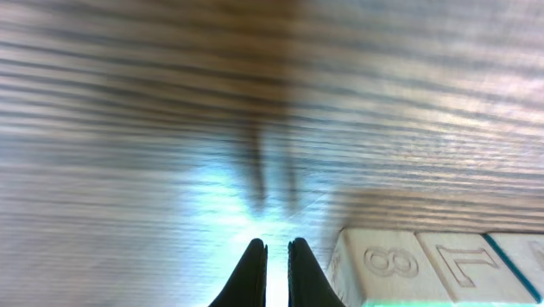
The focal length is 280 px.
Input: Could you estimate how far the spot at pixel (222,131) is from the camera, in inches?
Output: 3.3 inches
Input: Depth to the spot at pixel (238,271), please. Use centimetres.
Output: 7.1 centimetres
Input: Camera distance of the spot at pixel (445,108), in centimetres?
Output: 8.3 centimetres
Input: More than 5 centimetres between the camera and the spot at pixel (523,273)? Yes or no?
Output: yes
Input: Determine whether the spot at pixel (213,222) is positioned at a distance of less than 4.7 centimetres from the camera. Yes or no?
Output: no
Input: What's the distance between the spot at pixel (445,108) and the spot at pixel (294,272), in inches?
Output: 2.5 inches
